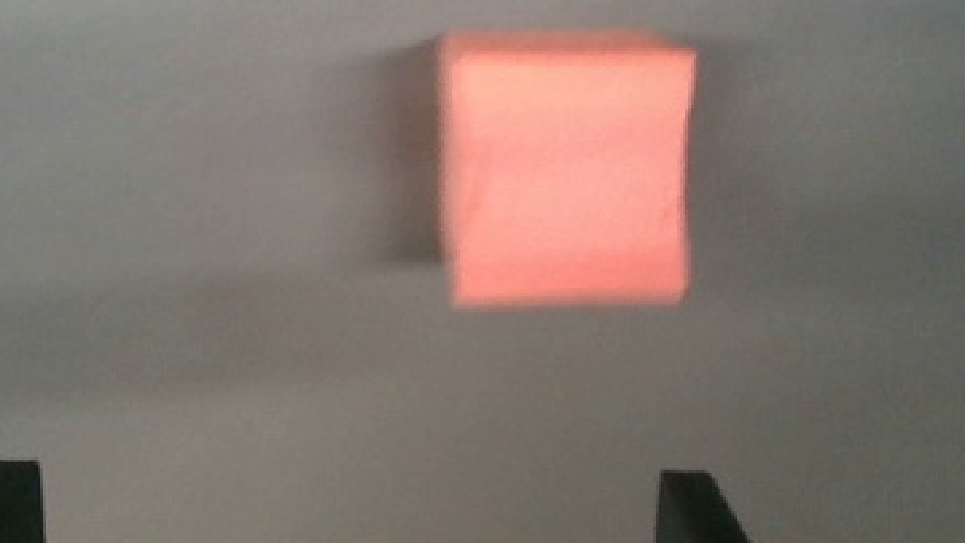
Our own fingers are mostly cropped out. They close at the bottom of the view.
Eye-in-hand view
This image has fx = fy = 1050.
[INFO] the orange block @ (x=565, y=124) L/R of the fingertips: right
[INFO] fingers to the orange block @ (x=565, y=124) forward along the gripper's pointing direction: 3.6 inches
[INFO] vertical gripper jog to the orange block @ (x=565, y=124) in wrist frame: up: 2.2 inches
